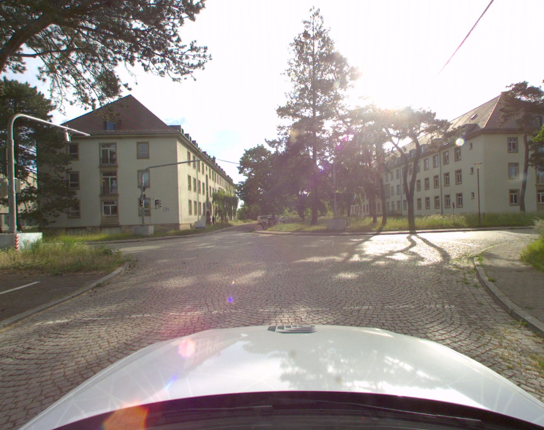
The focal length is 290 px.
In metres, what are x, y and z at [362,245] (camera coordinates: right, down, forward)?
(4.47, 1.48, 14.14)

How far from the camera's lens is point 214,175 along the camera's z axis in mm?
61324

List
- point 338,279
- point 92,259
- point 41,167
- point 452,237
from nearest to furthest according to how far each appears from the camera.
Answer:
point 338,279, point 92,259, point 452,237, point 41,167

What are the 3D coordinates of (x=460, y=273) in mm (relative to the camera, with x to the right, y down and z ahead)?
(4855, 1489, 7223)

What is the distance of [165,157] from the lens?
121 ft

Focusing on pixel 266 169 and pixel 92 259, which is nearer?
pixel 92 259

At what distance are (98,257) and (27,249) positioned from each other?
4802 mm

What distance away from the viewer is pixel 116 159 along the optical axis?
120ft

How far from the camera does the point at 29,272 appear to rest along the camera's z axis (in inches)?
335

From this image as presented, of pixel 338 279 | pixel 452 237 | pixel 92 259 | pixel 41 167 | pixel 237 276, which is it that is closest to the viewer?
pixel 338 279

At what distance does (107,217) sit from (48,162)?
8.84 meters

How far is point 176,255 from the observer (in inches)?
506

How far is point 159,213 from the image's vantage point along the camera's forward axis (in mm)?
36605

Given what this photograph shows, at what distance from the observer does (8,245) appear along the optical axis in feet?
41.5

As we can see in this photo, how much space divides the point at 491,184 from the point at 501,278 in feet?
130

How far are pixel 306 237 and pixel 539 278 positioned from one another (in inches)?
562

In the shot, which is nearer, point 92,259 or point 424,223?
point 92,259

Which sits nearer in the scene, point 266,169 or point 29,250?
point 29,250

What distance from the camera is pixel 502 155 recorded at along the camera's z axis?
37.1 m

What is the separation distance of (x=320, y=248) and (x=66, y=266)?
9496 mm

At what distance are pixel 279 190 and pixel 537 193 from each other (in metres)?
35.7

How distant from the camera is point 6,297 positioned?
20.4 ft

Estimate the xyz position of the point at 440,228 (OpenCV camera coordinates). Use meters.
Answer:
(14.12, 1.14, 23.61)
